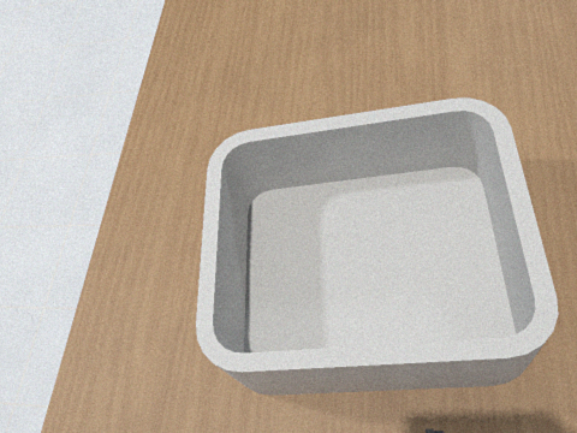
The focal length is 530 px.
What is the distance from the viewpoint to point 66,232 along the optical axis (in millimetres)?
322

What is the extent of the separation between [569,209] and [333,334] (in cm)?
12.8

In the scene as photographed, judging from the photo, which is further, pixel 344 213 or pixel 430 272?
pixel 344 213

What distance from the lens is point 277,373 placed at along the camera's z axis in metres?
0.21

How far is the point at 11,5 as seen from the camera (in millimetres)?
453

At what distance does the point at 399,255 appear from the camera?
0.27 meters

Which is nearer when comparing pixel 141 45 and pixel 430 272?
pixel 430 272

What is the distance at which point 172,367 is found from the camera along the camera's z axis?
266mm

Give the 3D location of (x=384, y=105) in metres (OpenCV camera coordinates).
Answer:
(0.056, -0.065, 0.315)

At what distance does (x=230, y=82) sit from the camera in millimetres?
351

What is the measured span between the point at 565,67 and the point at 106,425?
1.006 ft

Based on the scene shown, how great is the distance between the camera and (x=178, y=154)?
331 mm

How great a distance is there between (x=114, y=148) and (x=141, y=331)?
0.427 ft

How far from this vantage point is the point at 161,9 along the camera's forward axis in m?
0.41

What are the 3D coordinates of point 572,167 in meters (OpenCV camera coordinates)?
(0.141, -0.024, 0.272)

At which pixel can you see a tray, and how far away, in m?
[373, 254], 0.269 m

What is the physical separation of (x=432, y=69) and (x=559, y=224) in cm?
11.8
